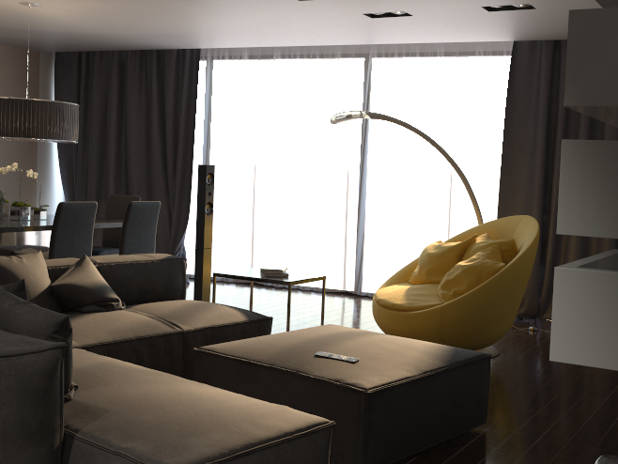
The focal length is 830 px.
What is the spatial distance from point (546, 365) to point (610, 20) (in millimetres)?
4821

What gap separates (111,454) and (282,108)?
657 cm

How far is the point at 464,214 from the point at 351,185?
124cm

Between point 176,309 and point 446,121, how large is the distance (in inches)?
167

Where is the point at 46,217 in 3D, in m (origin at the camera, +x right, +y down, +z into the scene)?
(-2.18, -0.12, 6.98)

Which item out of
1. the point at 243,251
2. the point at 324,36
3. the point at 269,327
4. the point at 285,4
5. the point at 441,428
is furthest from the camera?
the point at 243,251

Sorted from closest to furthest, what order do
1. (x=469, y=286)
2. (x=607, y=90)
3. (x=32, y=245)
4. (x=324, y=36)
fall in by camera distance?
(x=607, y=90)
(x=469, y=286)
(x=32, y=245)
(x=324, y=36)

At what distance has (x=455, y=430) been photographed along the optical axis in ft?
12.8

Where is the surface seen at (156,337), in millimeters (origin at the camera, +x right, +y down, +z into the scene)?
(-776, 537, 4260)

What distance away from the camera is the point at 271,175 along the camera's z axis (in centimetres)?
889

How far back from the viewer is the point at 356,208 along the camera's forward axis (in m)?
8.52

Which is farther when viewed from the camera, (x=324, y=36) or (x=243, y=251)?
(x=243, y=251)

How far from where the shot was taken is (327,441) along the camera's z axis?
2848 mm

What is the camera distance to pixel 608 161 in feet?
3.65

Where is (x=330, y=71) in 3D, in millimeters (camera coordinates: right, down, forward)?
(224, -1668, 8570)

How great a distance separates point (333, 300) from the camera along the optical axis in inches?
324

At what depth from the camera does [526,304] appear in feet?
24.3

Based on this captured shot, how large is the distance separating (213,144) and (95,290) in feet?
15.9

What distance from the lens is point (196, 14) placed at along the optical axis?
6776mm

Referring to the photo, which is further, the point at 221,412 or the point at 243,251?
the point at 243,251

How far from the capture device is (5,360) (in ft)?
8.05

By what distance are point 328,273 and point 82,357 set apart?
5.20 m

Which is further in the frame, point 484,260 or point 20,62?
point 20,62
